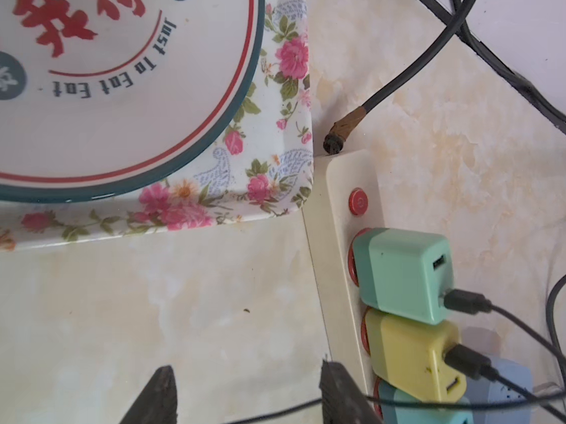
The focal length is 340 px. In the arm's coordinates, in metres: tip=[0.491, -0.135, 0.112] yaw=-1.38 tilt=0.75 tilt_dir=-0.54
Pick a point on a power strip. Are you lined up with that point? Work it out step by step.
Power strip: at (346, 170)
Going straight down, the gripper lands at: (148, 313)
Gap right in the image: about 0.114 m
Gap up in the image: about 0.074 m
Image right, in the arm's axes = (cos(yaw), sin(yaw)) = (cos(-1.38), sin(-1.38)) = (0.190, -0.982)
Image up, in the arm's axes = (-sin(yaw), cos(yaw)) = (0.982, 0.190)
Move = gap right * image right + gap up * image up = 0.114 * (0.190, -0.982) + 0.074 * (0.982, 0.190) = (0.094, -0.098) m
Goal = tip + move = (0.491, -0.135) + (0.094, -0.098) = (0.585, -0.233) m
Distance to move = sqrt(0.094^2 + (-0.098)^2) = 0.136 m
Lined up (within 0.02 m)? 0.136 >= 0.02, so no
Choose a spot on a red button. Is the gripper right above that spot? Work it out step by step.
Red button: at (356, 200)
Going straight down, the gripper lands at: (148, 313)
Gap right in the image: about 0.121 m
Gap up in the image: about 0.057 m
Image right, in the arm's axes = (cos(yaw), sin(yaw)) = (cos(-1.38), sin(-1.38)) = (0.190, -0.982)
Image up, in the arm's axes = (-sin(yaw), cos(yaw)) = (0.982, 0.190)
Move = gap right * image right + gap up * image up = 0.121 * (0.190, -0.982) + 0.057 * (0.982, 0.190) = (0.079, -0.108) m
Goal = tip + move = (0.491, -0.135) + (0.079, -0.108) = (0.570, -0.243) m
Distance to move = sqrt(0.079^2 + (-0.108)^2) = 0.134 m
Lined up (within 0.02 m)? 0.134 >= 0.02, so no
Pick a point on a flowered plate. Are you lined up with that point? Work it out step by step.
Flowered plate: at (24, 62)
Going straight down, the gripper lands at: (148, 313)
Gap right in the image: about -0.057 m
Gap up in the image: about 0.106 m
Image right, in the arm's axes = (cos(yaw), sin(yaw)) = (cos(-1.38), sin(-1.38)) = (0.190, -0.982)
Image up, in the arm's axes = (-sin(yaw), cos(yaw)) = (0.982, 0.190)
Move = gap right * image right + gap up * image up = -0.057 * (0.190, -0.982) + 0.106 * (0.982, 0.190) = (0.093, 0.076) m
Goal = tip + move = (0.491, -0.135) + (0.093, 0.076) = (0.584, -0.059) m
Distance to move = sqrt(0.093^2 + 0.076^2) = 0.120 m
Lined up (within 0.02 m)? 0.120 >= 0.02, so no
